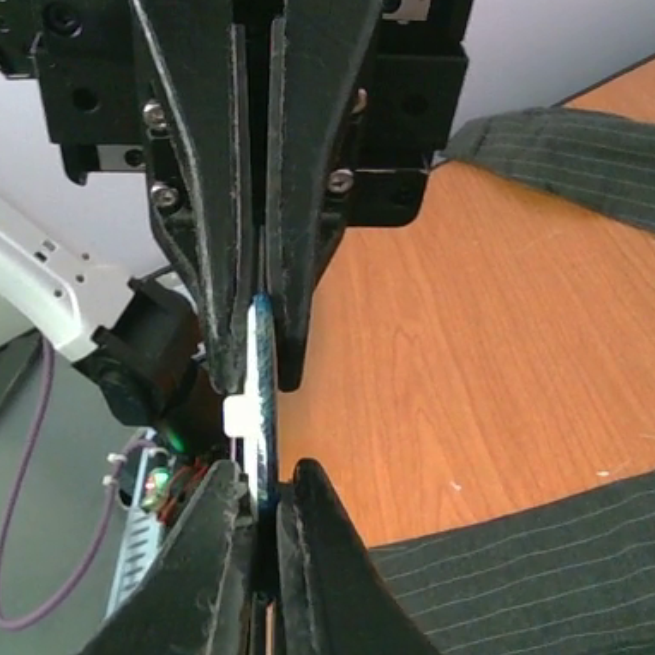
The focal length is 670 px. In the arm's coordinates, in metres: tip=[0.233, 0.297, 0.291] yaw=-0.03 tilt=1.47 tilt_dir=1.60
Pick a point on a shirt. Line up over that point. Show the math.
Shirt: pixel (636, 570)
Going straight down, the gripper lands at: (268, 485)
Gap right in the image ≈ 0.039 m
Gap up in the image ≈ 0.117 m (measured parallel to the ground, though from here the point appears below the landing spot)
Image right, in the arm's axes = (cos(yaw), sin(yaw)) = (cos(-0.03), sin(-0.03)) = (1.000, -0.030)
Image up, in the arm's axes = (-sin(yaw), cos(yaw)) = (0.030, 1.000)
Move = gap right × image right + gap up × image up = 0.039 × (1.000, -0.030) + 0.117 × (0.030, 1.000) = (0.043, 0.116) m
Target = tip + move = (0.233, 0.297) + (0.043, 0.116) = (0.276, 0.413) m
Distance to move = √(0.043² + 0.116²) = 0.124 m
Lined up already (within 0.02 m)? 0.124 ≥ 0.02, so no
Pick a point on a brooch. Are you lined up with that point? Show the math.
Brooch: pixel (263, 372)
Going straight down, the gripper lands at: (268, 485)
Gap right in the image ≈ 0.008 m
Gap up in the image ≈ 0.006 m
Image right, in the arm's axes = (cos(yaw), sin(yaw)) = (cos(-0.03), sin(-0.03)) = (1.000, -0.030)
Image up, in the arm's axes = (-sin(yaw), cos(yaw)) = (0.030, 1.000)
Move = gap right × image right + gap up × image up = 0.008 × (1.000, -0.030) + 0.006 × (0.030, 1.000) = (0.008, 0.006) m
Target = tip + move = (0.233, 0.297) + (0.008, 0.006) = (0.241, 0.303) m
Distance to move = √(0.008² + 0.006²) = 0.010 m
Lined up (within 0.02 m)? 0.010 < 0.02, so yes
